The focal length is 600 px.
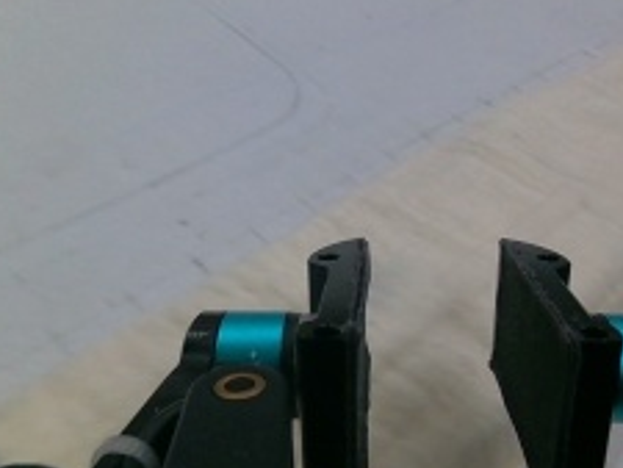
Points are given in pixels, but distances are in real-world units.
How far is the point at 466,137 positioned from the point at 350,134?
0.141 feet

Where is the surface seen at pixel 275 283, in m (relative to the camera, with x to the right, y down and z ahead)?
(-0.009, 0.013, 0.161)

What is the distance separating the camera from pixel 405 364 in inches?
5.17

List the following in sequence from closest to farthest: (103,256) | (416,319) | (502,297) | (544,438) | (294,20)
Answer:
(544,438) → (502,297) → (416,319) → (103,256) → (294,20)

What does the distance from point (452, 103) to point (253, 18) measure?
9.3cm

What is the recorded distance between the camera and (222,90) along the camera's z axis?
8.89 inches

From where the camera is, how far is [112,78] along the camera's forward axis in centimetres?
22.2

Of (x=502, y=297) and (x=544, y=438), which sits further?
(x=502, y=297)

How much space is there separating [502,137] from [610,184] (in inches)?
1.46

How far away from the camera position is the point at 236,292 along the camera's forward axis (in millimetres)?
157

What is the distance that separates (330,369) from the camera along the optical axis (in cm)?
7.3

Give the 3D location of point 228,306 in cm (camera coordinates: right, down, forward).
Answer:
(-2.0, 1.8, 15.0)

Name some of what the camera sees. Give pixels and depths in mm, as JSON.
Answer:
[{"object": "cloth", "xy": [621, 139], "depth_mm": 195}]

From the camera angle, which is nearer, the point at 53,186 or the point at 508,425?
the point at 508,425

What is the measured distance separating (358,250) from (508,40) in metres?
0.216

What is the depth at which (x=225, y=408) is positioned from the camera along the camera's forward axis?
0.066 metres

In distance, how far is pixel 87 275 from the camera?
0.536ft

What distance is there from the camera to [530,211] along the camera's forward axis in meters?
0.171
